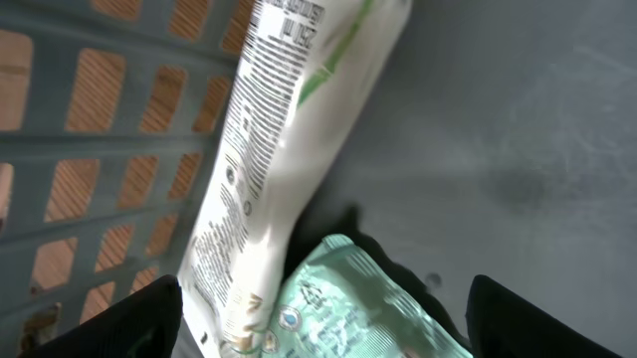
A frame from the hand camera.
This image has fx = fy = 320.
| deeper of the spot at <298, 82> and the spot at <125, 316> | The spot at <298, 82>. |
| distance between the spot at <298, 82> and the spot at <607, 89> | 10 centimeters. |
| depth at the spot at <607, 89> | 11 centimeters. |
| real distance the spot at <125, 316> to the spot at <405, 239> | 11 centimeters. |
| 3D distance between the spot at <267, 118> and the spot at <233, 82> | 4 centimeters. |
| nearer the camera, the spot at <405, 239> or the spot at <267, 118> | The spot at <267, 118>. |
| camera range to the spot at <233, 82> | 14 centimeters. |
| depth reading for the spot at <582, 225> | 11 centimeters. |
